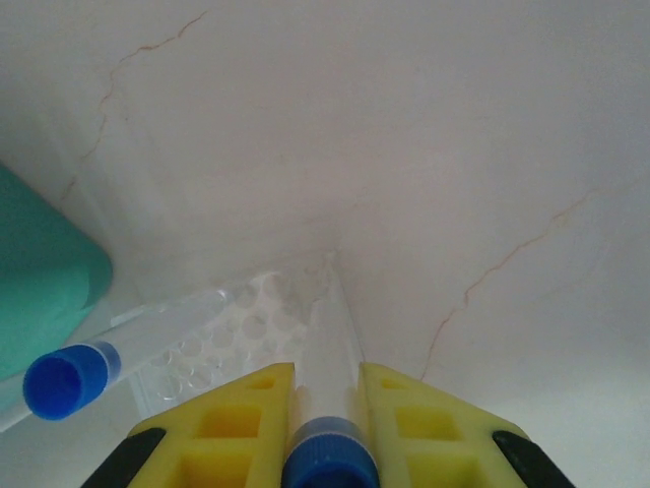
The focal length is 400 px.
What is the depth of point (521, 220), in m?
0.258
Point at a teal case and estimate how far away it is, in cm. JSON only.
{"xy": [55, 271], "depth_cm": 19.4}
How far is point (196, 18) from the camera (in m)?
0.248
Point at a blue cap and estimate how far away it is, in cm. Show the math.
Position in the image: (66, 378)
Opposite edges: (56, 351), (86, 404)
Size in the image = sqrt((86 - 56)**2 + (404 - 351)**2) = 61 px
Real size ~ 1.5 cm
Depth = focal length * real size / size in the image = 400 * 1.5 / 61 = 9.8 cm
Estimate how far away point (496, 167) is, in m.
0.256
